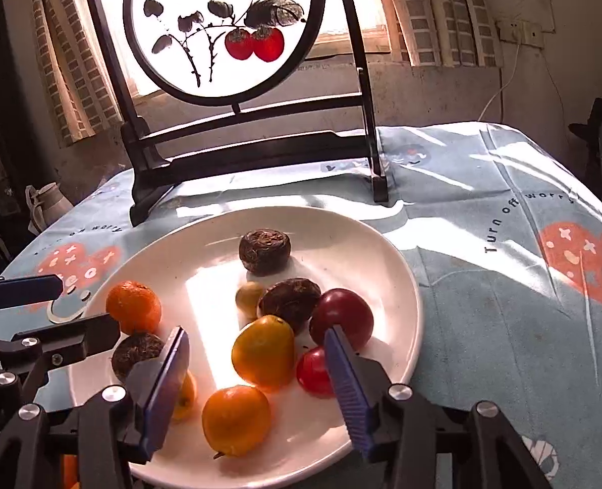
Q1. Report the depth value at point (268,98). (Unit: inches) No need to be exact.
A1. 37

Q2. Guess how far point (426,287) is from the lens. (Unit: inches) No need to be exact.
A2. 9

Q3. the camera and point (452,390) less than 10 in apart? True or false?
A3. True.

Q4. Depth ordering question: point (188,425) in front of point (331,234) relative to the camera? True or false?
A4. True.

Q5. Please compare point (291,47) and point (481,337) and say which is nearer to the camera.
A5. point (481,337)

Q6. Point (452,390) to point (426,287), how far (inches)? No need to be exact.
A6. 3

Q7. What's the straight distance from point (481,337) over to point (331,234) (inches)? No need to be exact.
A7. 6

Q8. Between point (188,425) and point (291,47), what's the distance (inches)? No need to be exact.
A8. 15

